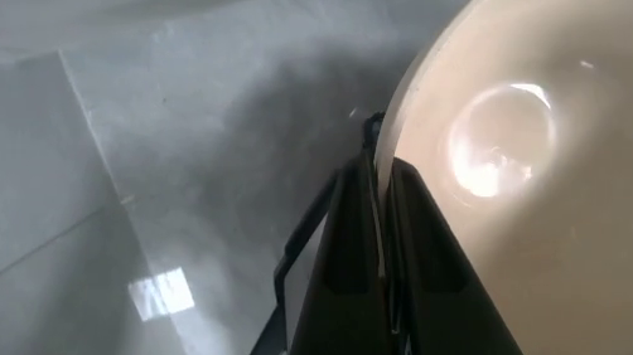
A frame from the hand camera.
- Distance of the spot at x=225, y=58 from camera < 90 centimeters?
a. Yes
b. No
- a.
- How far does the spot at x=237, y=125 sit from the spot at x=56, y=227?
a. 13.6 centimeters
b. 27.5 centimeters
- b.
- Give me the range from the camera to the spot at x=96, y=338.
a. 25.0 centimeters
b. 53.6 centimeters
c. 115.3 centimeters
- b.
- So how far is the spot at x=220, y=152 from the spot at x=225, y=58?
a. 20.7 centimeters
b. 14.4 centimeters
- b.
- What depth does the camera see the spot at x=15, y=219 at?
a. 45.6 centimeters
b. 405.6 centimeters
c. 195.7 centimeters
d. 94.4 centimeters
- a.
